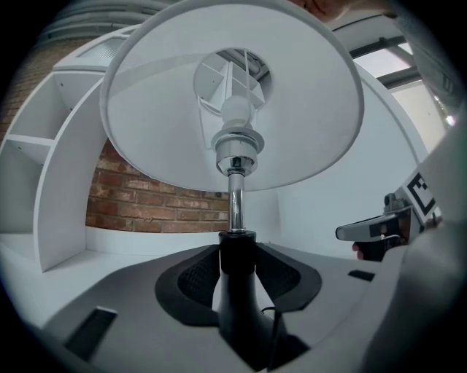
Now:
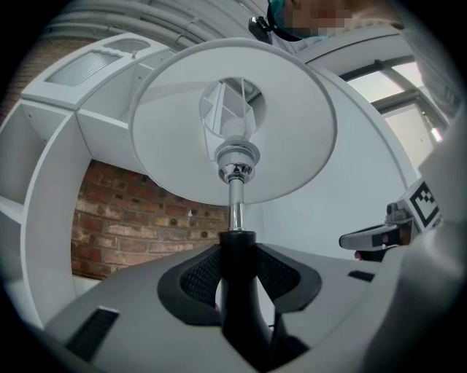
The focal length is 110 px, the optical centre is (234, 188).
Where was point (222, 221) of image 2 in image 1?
hidden
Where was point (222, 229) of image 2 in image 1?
hidden
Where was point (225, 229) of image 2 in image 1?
hidden
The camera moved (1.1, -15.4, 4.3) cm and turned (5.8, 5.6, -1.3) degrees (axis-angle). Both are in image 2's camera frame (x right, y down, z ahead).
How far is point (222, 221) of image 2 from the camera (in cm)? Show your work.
Match in image 1: hidden, so can't triangulate
Depth ~ 66.3 cm
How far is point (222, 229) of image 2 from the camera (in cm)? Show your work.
Match in image 1: hidden, so can't triangulate
Depth ~ 64.3 cm
